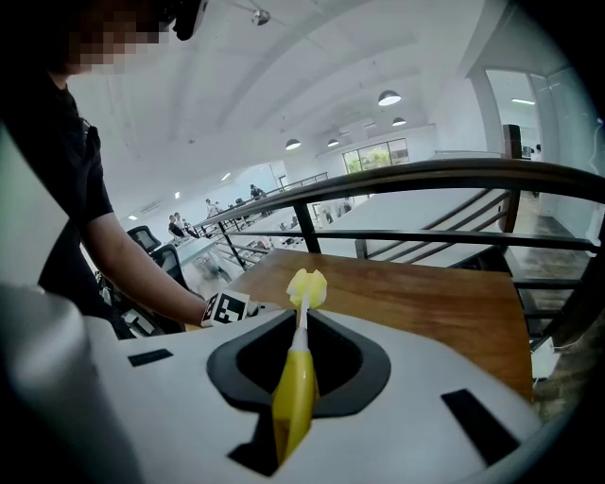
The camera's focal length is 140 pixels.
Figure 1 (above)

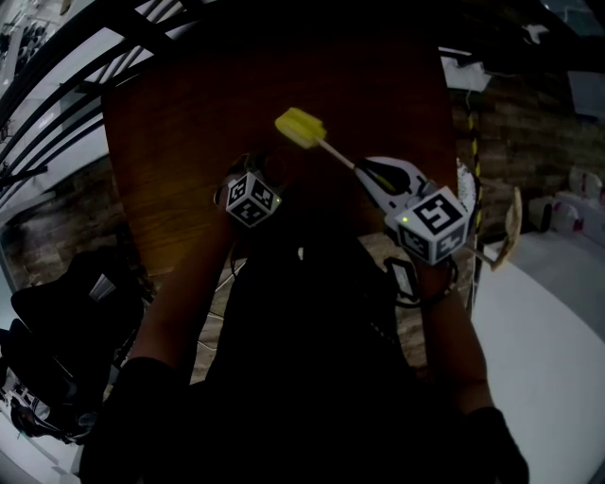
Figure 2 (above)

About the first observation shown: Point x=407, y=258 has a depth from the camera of 187 cm.
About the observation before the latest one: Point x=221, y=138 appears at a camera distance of 362 cm.
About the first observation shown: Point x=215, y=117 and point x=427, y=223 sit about 525 cm from each other.
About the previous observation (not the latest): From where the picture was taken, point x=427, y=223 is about 146 cm away.
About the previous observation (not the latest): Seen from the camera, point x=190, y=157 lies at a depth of 334 cm.
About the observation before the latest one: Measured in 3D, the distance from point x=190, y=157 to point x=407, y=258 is 588 cm.
